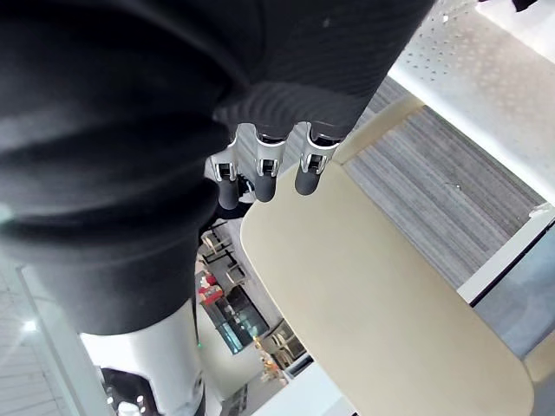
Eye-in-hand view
(1) Could you check which is nearer to the camera, point x=262, y=77 or point x=361, y=367?
Solution: point x=262, y=77
(2) How far off is point x=329, y=216 from whoever took this picture in metres? Just the number.
Solution: 0.346
(3) Which is closer to where the photo was taken from, point x=466, y=152 or point x=442, y=300?
Solution: point x=442, y=300
(4) What's the distance from my viewpoint to point x=384, y=156 in metres? Just the number.
Solution: 1.006
(5) Give me the range from the camera to point x=336, y=114. Answer in metres. Just the number.
Solution: 0.093
(6) I want to know how far point x=329, y=216 is from point x=361, y=367. Answer in metres. Just the number.
Solution: 0.192
(7) Determine the distance from point x=384, y=156 to point x=466, y=152. Answer in metres. Just the number.
Solution: 0.287
